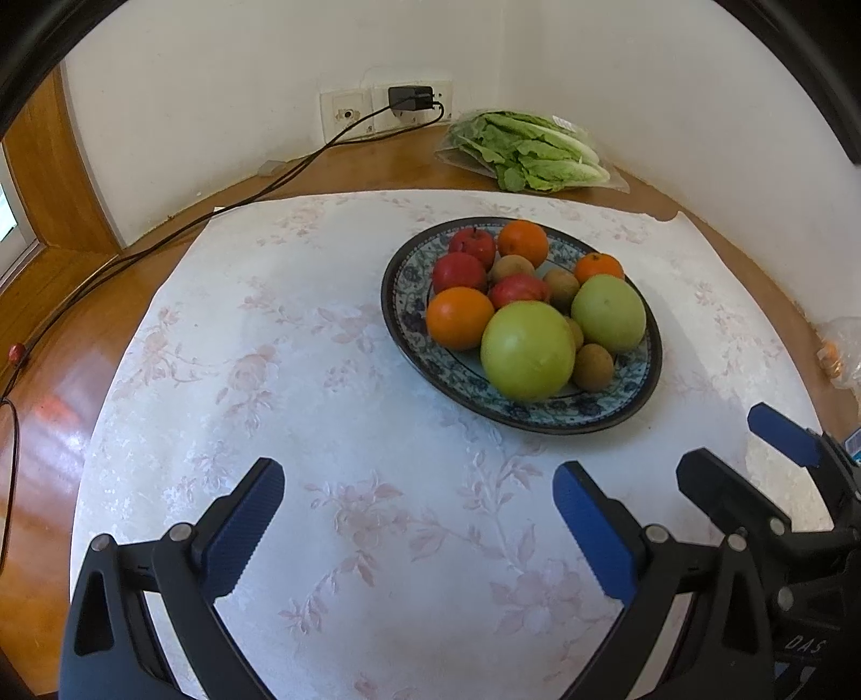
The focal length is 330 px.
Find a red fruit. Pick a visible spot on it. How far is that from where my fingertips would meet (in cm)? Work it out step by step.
Where the fingertips would meet: pixel (417, 454), depth ~ 13.1 cm
Red fruit: pixel (456, 268), depth ~ 17.4 cm
Ahead = object depth - fingertip depth = 17.4 - 13.1 = 4.3 cm
Right of the fingertips ~ 2.1 cm
Down from the fingertips ~ -8.9 cm
Straight-line distance = sqrt(ahead**2 + right**2 + down**2) = sqrt(4.3**2 + 2.1**2 + (-8.9)**2) = 10.1 cm
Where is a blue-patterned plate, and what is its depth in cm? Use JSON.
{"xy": [575, 412], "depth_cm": 14.8}
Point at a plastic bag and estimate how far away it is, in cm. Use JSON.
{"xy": [530, 152], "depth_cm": 29.9}
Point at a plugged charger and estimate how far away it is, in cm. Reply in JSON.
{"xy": [410, 98], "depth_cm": 35.8}
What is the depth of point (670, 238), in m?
0.285
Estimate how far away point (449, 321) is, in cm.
15.2
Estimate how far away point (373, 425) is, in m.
0.153
